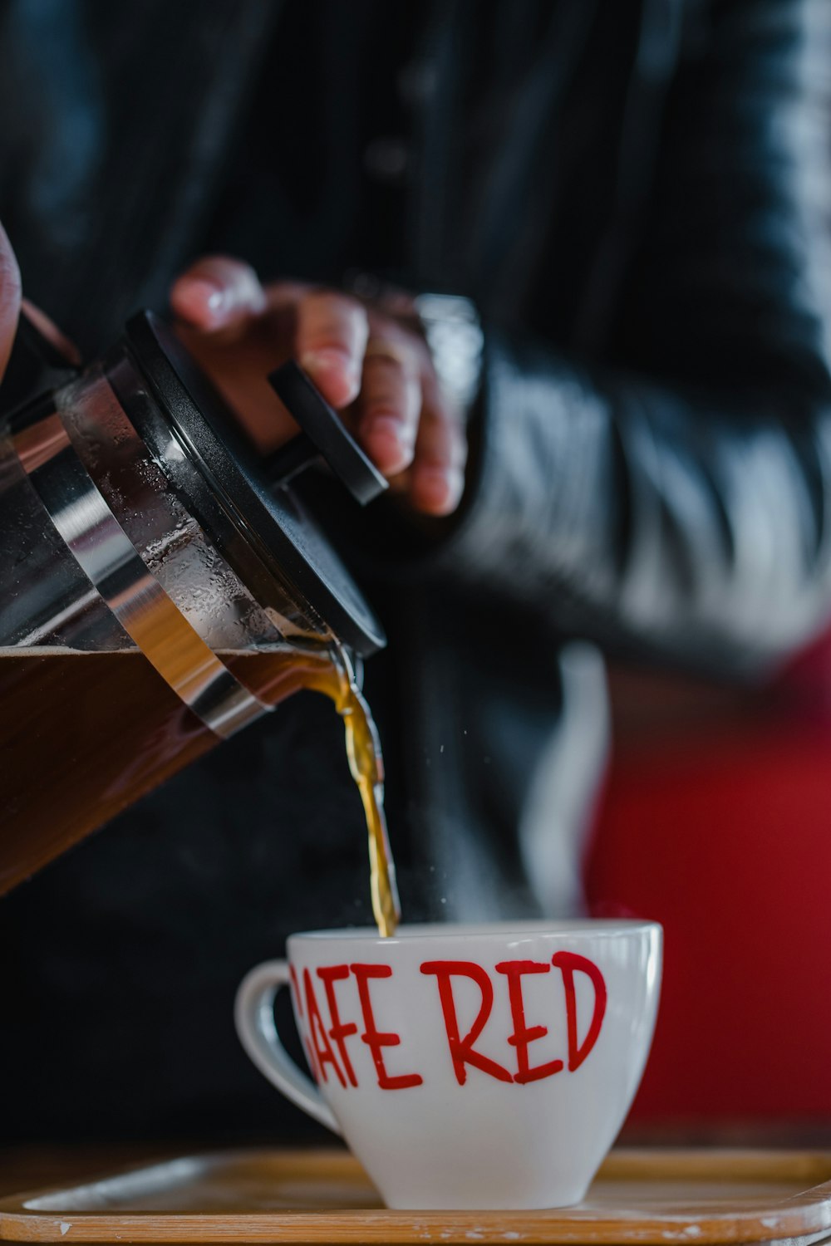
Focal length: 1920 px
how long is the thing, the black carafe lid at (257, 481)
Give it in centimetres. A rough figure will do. 10 centimetres
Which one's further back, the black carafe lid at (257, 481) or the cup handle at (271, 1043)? The cup handle
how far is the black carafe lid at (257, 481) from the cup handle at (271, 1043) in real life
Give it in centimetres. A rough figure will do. 18 centimetres
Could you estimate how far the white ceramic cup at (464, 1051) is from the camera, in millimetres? 464 millimetres
